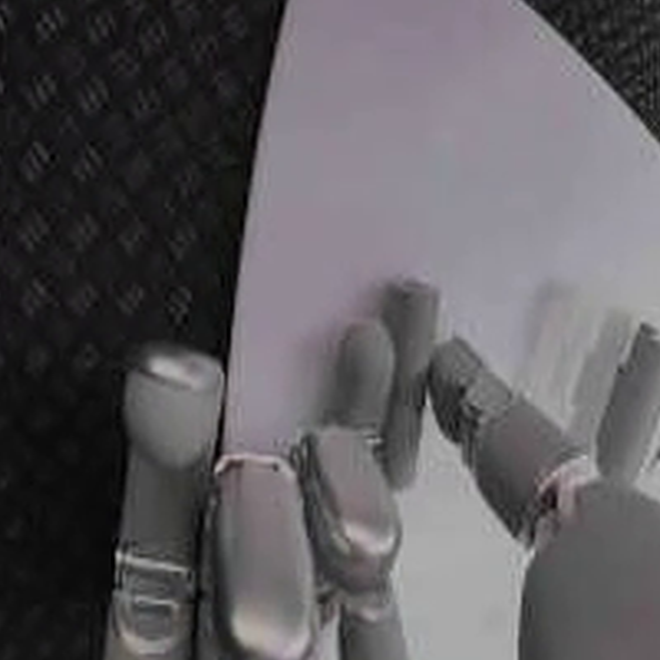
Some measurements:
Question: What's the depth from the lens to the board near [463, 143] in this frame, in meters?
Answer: 0.126 m

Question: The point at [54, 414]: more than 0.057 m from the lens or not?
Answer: Yes

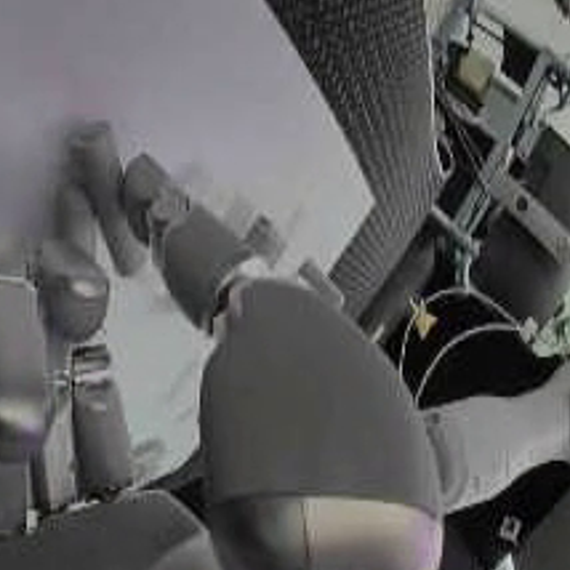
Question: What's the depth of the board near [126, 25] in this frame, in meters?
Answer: 0.098 m

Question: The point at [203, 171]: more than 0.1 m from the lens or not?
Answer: Yes

